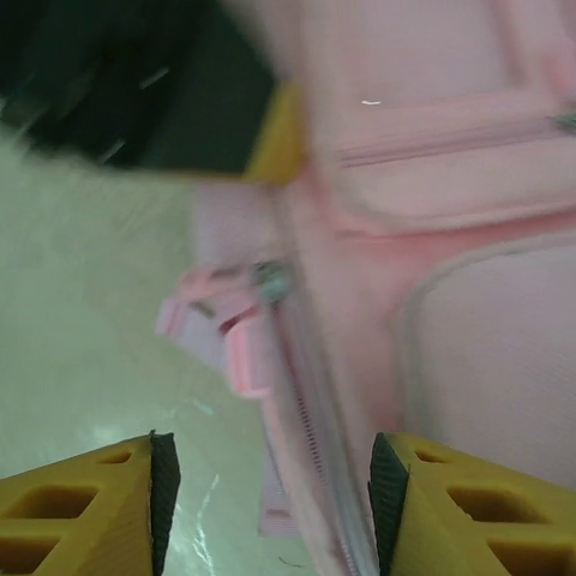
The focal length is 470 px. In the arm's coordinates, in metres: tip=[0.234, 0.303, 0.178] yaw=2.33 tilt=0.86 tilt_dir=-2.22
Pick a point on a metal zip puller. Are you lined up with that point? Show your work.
Metal zip puller: at (273, 281)
Going straight down, the gripper lands at: (322, 464)
Offset right in the picture ≈ -0.017 m
Offset up in the picture ≈ 0.070 m
Picture right, in the arm's axes = (cos(yaw), sin(yaw)) = (cos(2.33), sin(2.33)) = (-0.688, 0.725)
Picture up, in the arm's axes = (-sin(yaw), cos(yaw)) = (-0.725, -0.688)
Move = offset right * picture right + offset up * picture up = -0.017 * (-0.688, 0.725) + 0.070 * (-0.725, -0.688) = (-0.039, -0.060) m
Goal = tip + move = (0.234, 0.303) + (-0.039, -0.060) = (0.195, 0.243) m
Distance to move = sqrt((-0.039)^2 + (-0.060)^2) = 0.072 m
Lined up (within 0.02 m)? 0.072 >= 0.02, so no
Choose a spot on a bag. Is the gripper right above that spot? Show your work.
Bag: at (514, 336)
Going straight down, the gripper lands at: (322, 464)
Offset right in the picture ≈ 0.072 m
Offset up in the picture ≈ 0.042 m
Picture right, in the arm's axes = (cos(yaw), sin(yaw)) = (cos(2.33), sin(2.33)) = (-0.688, 0.725)
Picture up, in the arm's axes = (-sin(yaw), cos(yaw)) = (-0.725, -0.688)
Move = offset right * picture right + offset up * picture up = 0.072 * (-0.688, 0.725) + 0.042 * (-0.725, -0.688) = (-0.080, 0.023) m
Goal = tip + move = (0.234, 0.303) + (-0.080, 0.023) = (0.154, 0.326) m
Distance to move = sqrt((-0.080)^2 + 0.023^2) = 0.083 m
Lined up (within 0.02 m)? 0.083 >= 0.02, so no
